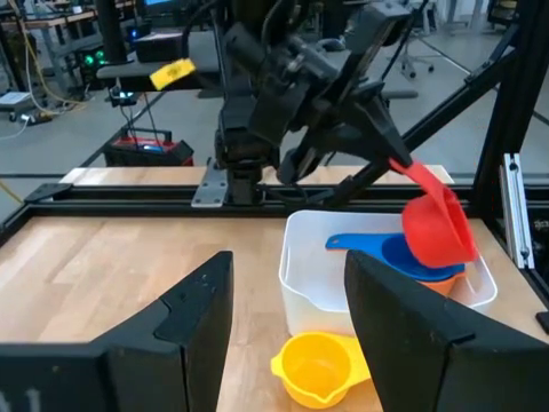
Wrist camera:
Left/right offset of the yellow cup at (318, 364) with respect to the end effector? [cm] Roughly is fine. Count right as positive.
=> 4
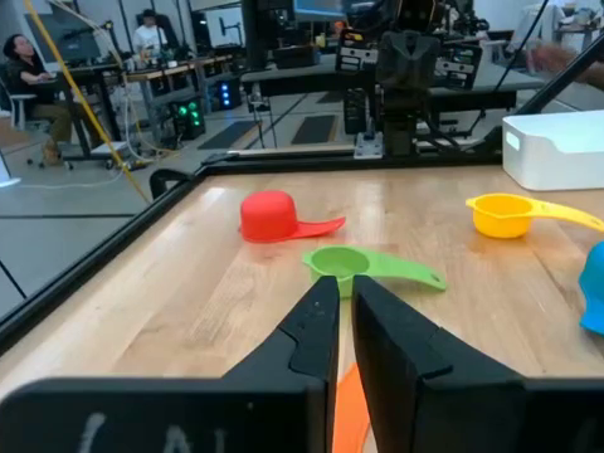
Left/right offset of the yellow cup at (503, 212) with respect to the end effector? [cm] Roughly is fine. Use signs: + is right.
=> 21
